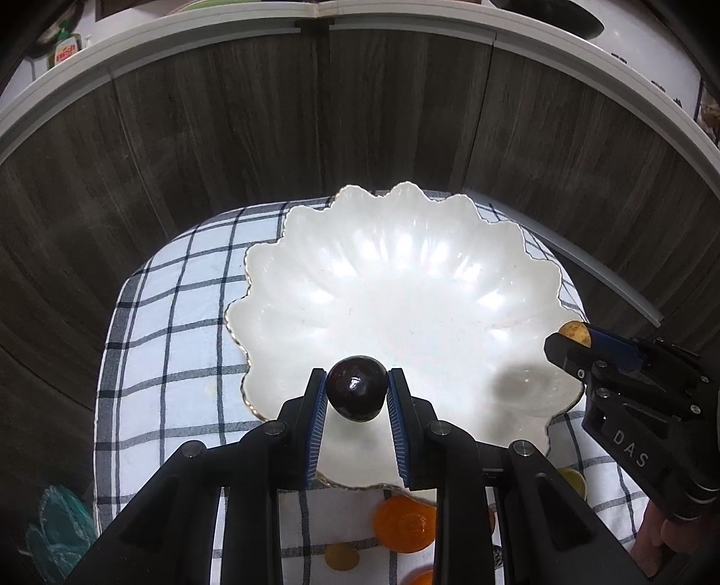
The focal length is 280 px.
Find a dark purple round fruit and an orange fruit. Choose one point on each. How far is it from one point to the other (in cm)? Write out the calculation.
Dark purple round fruit: pixel (356, 384), depth ≈ 11.0 cm
Orange fruit: pixel (403, 523), depth ≈ 12.7 cm
Difference in the image plane ≈ 10.3 cm
Depth difference = 12.7 - 11.0 = 1.7 cm
Total distance = √(difference in the image plane² + depth difference²) = √(10.3² + 1.7²) = 10.4 cm
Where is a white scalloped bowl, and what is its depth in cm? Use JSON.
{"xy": [406, 279], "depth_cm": 27.8}
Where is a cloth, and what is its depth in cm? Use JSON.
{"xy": [168, 389], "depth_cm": 20.0}
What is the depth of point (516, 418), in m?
0.169
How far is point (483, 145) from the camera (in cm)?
40.9
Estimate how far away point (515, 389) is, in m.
0.195
